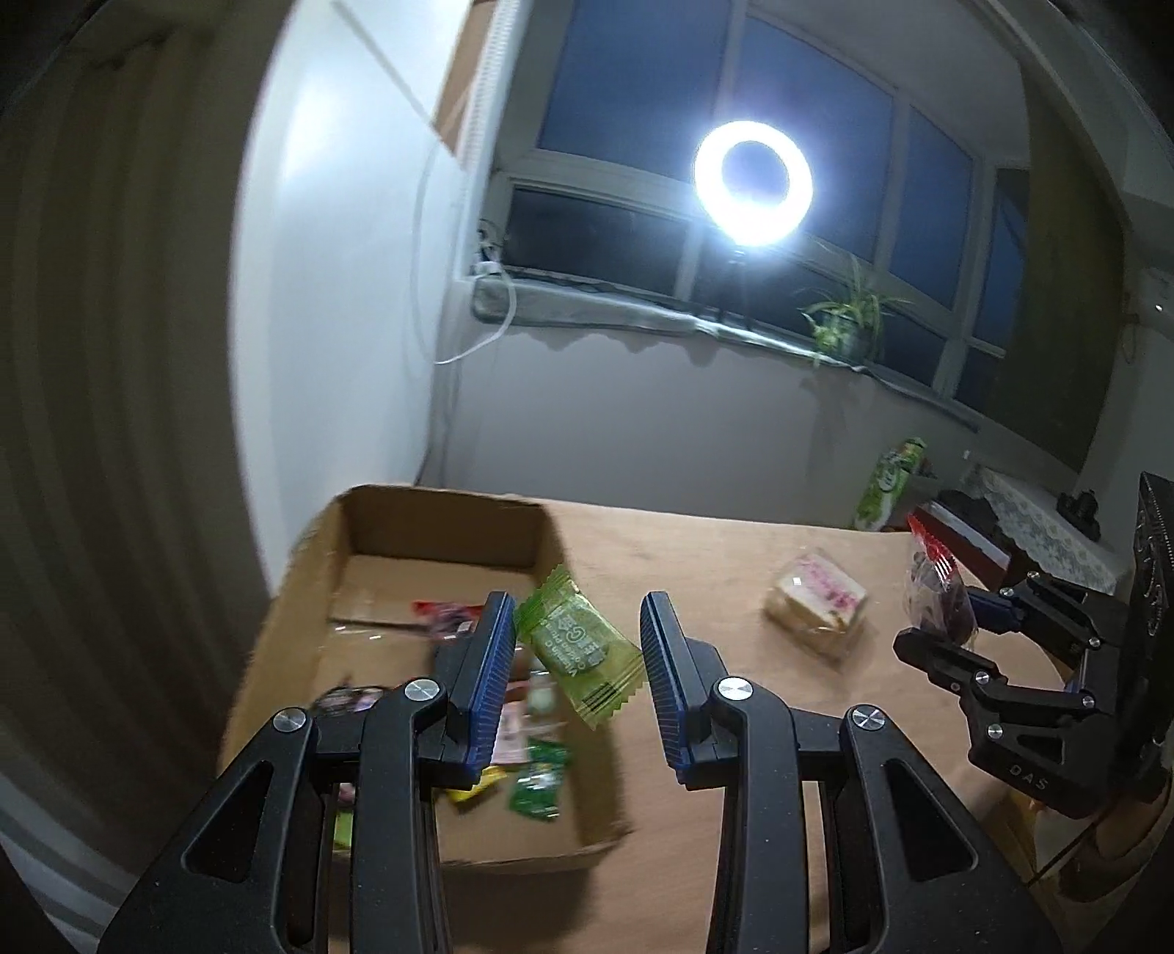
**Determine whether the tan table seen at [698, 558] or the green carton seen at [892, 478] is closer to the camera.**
tan table

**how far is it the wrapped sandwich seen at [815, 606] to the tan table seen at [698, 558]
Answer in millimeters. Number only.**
134

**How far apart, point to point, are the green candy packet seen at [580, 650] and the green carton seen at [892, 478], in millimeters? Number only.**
1207

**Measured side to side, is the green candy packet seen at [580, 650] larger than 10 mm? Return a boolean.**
true

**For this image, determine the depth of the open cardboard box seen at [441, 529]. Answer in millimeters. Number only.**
337

